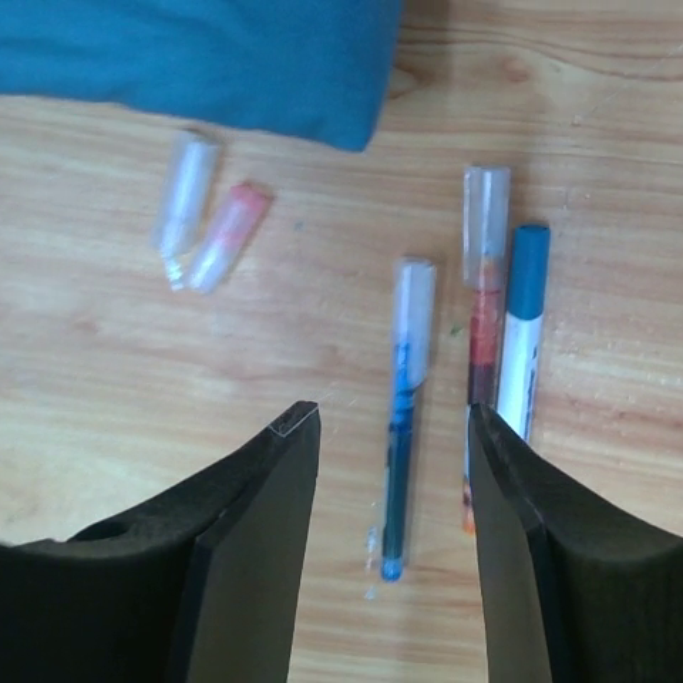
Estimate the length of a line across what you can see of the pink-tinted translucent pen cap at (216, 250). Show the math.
True span ≈ 4.3 cm
Edge pixels: (193, 288), (255, 188)
Apparent span = √((255 − 193)² + (288 − 188)²) = 118 px
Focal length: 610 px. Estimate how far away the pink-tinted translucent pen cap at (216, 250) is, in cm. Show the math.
Depth = focal length × true span ÷ apparent span = 610 × 4.3 ÷ 118 = 22.2 cm
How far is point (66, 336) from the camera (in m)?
0.240
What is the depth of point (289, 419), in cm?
12.9
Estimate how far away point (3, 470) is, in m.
0.270
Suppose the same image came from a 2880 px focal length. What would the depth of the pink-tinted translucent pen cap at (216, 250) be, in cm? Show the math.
Depth = focal length × true span ÷ apparent span = 2880 × 4.3 ÷ 118 = 104.9 cm
